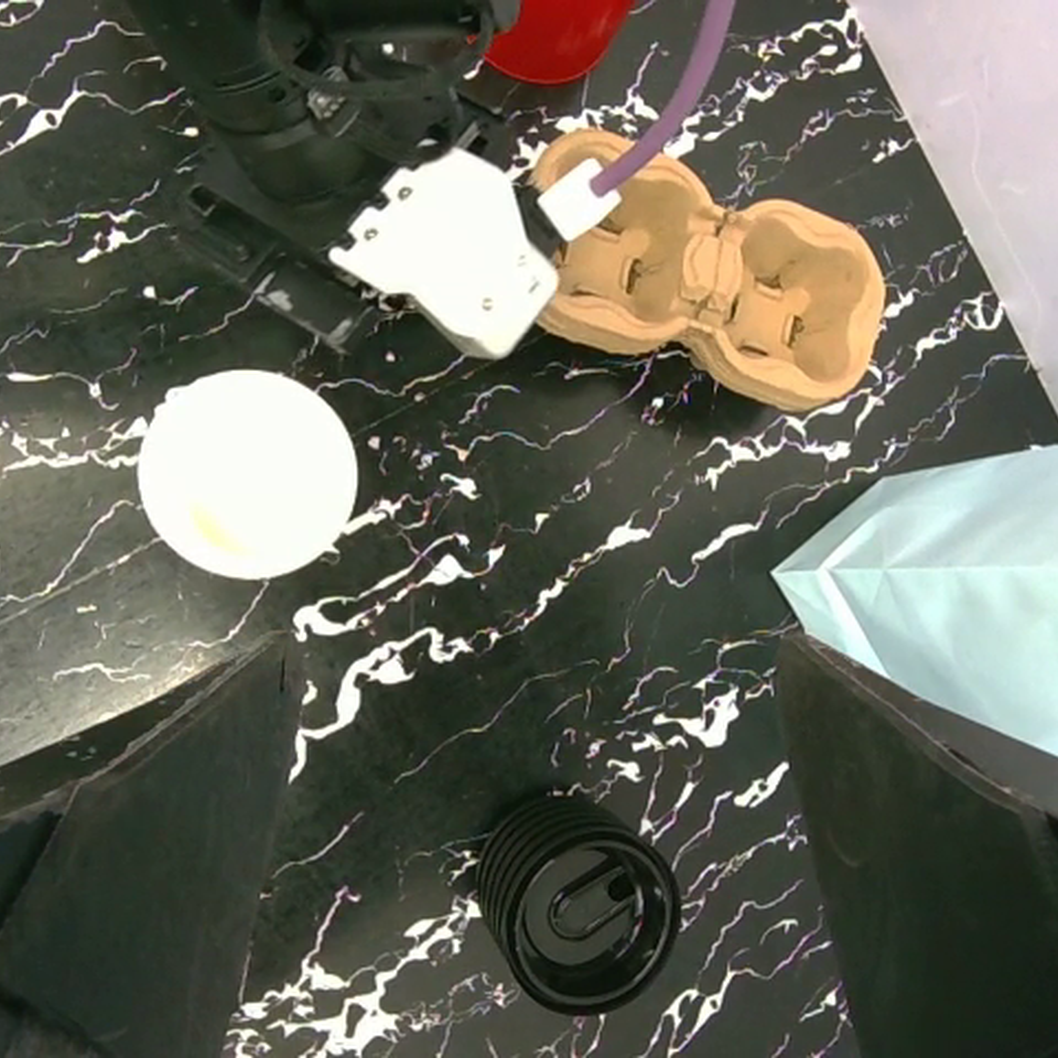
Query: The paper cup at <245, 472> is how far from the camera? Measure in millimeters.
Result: 362 millimeters.
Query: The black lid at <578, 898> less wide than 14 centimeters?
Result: Yep.
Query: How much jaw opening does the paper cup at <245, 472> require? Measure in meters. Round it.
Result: 0.09 meters.
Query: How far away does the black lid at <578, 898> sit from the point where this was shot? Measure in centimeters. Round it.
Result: 43 centimeters.
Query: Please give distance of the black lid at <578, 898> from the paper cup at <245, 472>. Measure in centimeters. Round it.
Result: 26 centimeters.
